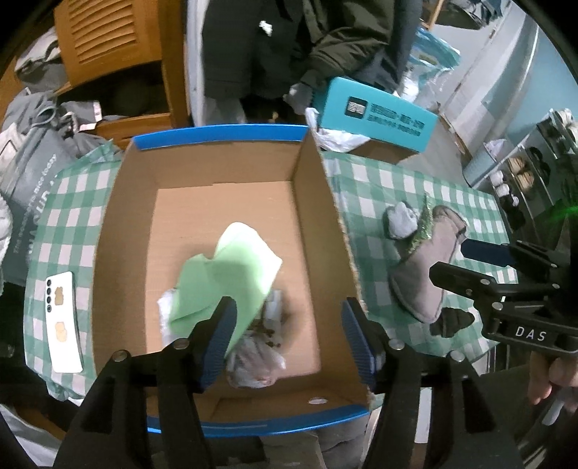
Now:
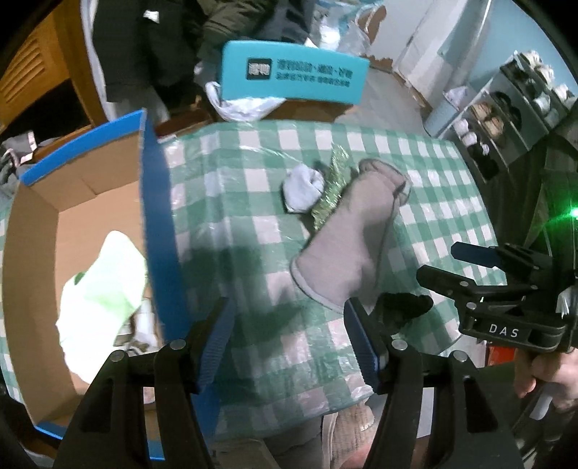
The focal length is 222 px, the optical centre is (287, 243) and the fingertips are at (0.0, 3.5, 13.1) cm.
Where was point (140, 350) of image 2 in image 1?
[266, 335]
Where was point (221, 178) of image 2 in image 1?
[344, 200]
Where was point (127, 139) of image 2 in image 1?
[285, 145]
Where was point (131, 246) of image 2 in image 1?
[260, 240]
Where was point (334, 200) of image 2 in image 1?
[430, 234]
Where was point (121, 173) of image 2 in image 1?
[253, 171]
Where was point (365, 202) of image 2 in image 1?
[440, 238]
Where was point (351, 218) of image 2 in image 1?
[433, 248]
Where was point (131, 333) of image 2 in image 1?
[260, 318]
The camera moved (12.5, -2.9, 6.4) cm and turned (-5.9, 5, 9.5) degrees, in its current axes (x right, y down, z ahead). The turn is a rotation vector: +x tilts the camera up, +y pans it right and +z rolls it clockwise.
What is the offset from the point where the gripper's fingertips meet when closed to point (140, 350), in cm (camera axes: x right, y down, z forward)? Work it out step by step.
Same point in image 1: (266, 335)
Lens distortion: too large to triangulate
Depth ~ 17.3 cm
Right of the camera ~ -15.4 cm
Down from the camera ~ 11.2 cm
Offset = (right, down, depth) - fingertips = (-15.4, 11.2, 17.3) - (0.0, 3.5, 13.1) = (-15.4, 7.7, 4.2) cm
Between the fingers? no
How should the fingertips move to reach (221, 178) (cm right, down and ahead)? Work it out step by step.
Same point in image 1: (344, 200)
Lens distortion: too large to triangulate
Depth ~ 25.6 cm
Right of the camera ~ -8.1 cm
Down from the camera ~ -8.0 cm
Offset = (right, down, depth) - fingertips = (-8.1, -8.0, 25.6) - (0.0, 3.5, 13.1) = (-8.1, -11.5, 12.5) cm
Between the fingers? no
